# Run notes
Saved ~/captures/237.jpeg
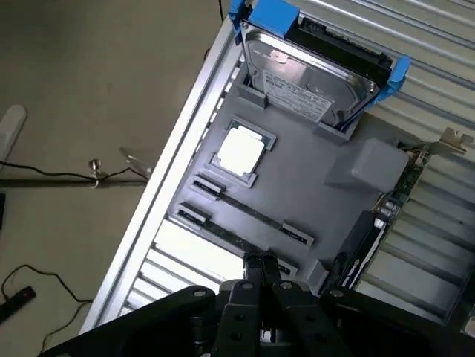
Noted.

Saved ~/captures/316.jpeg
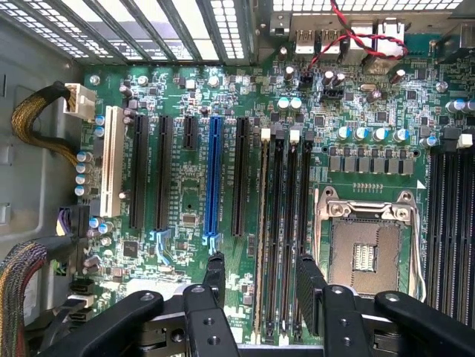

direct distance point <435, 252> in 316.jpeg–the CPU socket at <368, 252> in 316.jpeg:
1.8 inches.
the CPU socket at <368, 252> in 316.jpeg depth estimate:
8.5 inches.
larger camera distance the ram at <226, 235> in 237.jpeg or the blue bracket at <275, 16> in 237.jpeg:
The ram.
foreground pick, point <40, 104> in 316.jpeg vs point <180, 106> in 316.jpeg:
Point <40, 104> in 316.jpeg.
